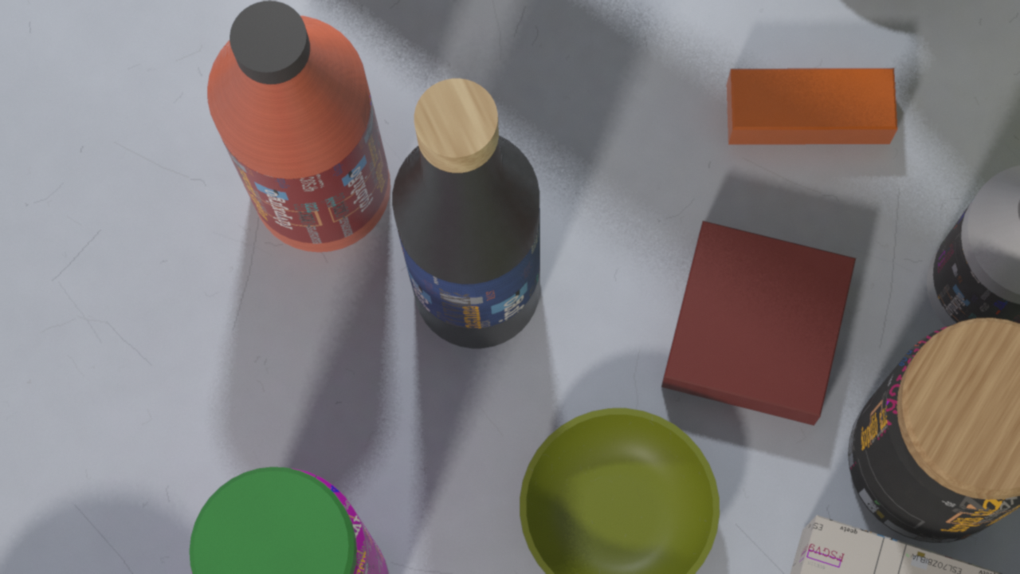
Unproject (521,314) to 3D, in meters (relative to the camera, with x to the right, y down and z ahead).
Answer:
(0.005, 0.013, 0.864)

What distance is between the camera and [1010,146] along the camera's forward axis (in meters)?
0.913

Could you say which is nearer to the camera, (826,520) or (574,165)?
(826,520)

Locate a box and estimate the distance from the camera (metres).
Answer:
[759,323], 0.869 metres

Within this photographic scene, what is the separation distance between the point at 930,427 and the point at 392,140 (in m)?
0.308

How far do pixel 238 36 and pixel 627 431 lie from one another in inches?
10.35

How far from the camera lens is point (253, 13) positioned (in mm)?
738

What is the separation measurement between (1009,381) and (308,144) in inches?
11.72

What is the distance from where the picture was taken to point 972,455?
74.7 cm

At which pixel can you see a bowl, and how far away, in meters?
(619, 497), 0.868 meters

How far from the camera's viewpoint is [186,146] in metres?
0.920

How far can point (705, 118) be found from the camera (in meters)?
0.920

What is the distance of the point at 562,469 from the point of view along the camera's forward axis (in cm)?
86.7

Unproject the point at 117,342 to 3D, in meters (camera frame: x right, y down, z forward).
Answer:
(-0.185, 0.026, 0.895)

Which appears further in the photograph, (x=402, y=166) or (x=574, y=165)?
(x=574, y=165)

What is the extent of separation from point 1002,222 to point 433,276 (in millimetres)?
239

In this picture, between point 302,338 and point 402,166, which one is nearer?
point 402,166

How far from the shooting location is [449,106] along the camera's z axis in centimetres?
67.8

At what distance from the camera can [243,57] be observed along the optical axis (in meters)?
0.733
